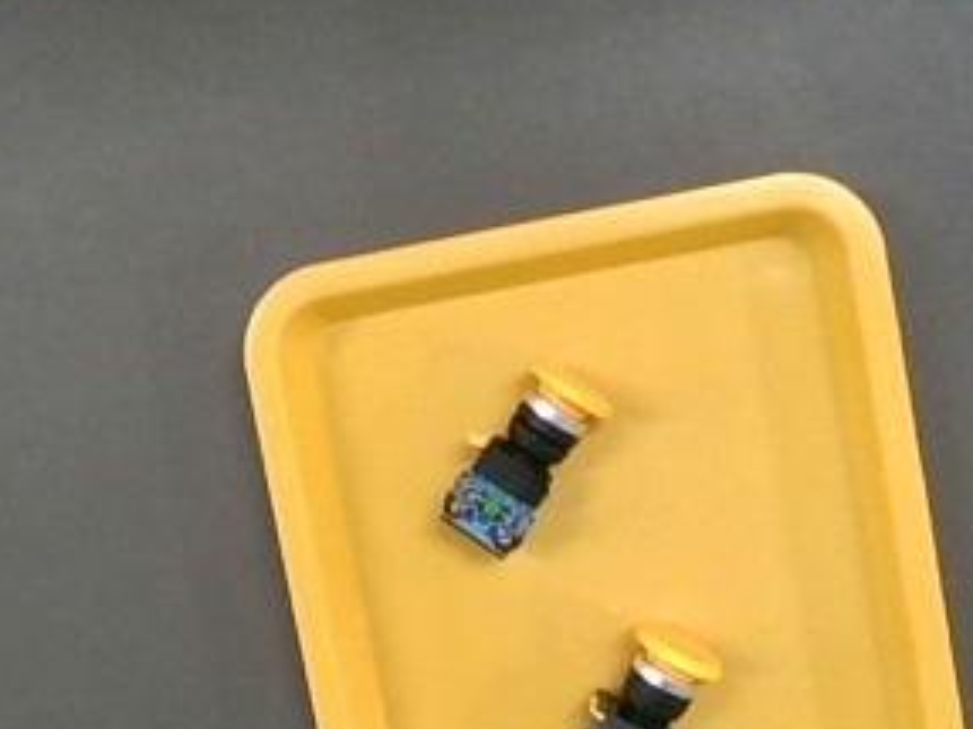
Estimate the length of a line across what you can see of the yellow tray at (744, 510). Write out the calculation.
Actual size ≈ 26.6 cm
Opposite edges: (307, 661), (935, 554)
Size in pixels = √((935 − 307)² + (661 − 554)²) = 637 px
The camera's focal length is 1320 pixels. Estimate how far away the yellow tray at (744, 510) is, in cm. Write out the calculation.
Distance from the camera = focal length × actual size ÷ size in pixels = 1320 × 26.6 ÷ 637 = 55.1 cm
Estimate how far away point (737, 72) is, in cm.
55.2
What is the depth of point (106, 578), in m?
0.604
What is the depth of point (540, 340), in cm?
56.9
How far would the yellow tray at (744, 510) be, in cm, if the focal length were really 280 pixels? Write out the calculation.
Distance from the camera = focal length × actual size ÷ size in pixels = 280 × 26.6 ÷ 637 = 11.7 cm
